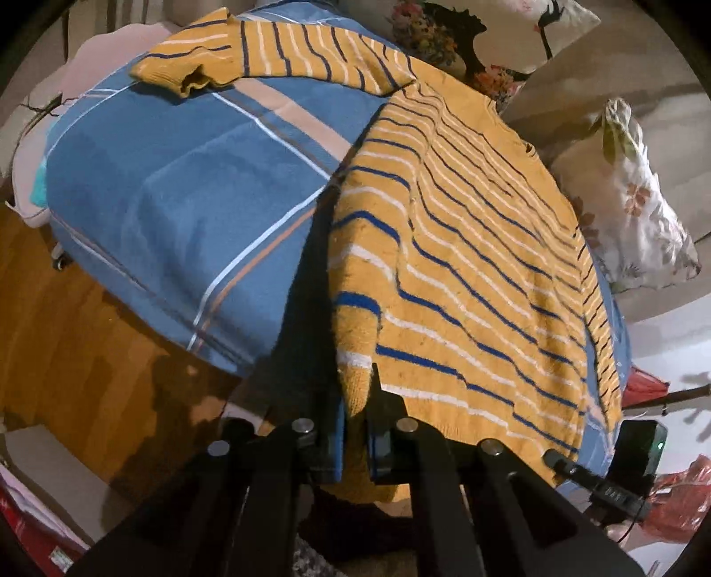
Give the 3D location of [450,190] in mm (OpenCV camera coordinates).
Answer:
(89, -101, 231)

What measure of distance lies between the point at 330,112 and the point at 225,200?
133 mm

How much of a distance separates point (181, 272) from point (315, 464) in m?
0.126

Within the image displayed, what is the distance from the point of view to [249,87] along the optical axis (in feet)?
0.566

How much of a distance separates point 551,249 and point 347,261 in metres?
0.343

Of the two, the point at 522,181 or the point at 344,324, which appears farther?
the point at 522,181

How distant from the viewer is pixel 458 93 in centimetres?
30.1

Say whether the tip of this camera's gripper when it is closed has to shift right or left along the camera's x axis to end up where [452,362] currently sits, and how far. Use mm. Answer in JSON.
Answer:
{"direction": "right", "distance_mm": 64}

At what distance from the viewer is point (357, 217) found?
0.128 m

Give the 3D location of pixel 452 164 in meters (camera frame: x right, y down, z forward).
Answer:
(0.101, -0.139, 0.246)

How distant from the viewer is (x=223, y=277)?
0.138m

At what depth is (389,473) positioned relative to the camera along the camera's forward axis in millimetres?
60

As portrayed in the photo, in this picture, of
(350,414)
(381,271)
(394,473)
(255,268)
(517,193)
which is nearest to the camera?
(394,473)

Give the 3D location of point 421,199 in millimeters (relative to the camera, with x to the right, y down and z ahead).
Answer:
(52, -79, 203)

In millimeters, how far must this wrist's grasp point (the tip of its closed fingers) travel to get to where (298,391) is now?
35

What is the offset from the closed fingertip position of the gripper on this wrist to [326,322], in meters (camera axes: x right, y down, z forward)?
(-0.016, -0.020, 0.028)

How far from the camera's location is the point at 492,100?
34.1 cm

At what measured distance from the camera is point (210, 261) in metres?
0.136

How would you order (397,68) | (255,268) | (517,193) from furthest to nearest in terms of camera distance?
(517,193) → (397,68) → (255,268)

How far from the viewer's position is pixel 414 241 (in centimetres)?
18.4

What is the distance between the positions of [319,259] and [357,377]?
0.297ft

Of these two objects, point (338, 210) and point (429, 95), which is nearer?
point (338, 210)

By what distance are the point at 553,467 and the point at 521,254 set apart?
23.3cm

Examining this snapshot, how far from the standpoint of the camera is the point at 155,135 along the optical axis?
0.129m

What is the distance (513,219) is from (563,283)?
0.129 metres

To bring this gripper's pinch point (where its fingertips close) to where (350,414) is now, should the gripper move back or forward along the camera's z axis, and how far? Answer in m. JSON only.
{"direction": "back", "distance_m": 0.040}

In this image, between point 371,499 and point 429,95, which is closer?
point 371,499
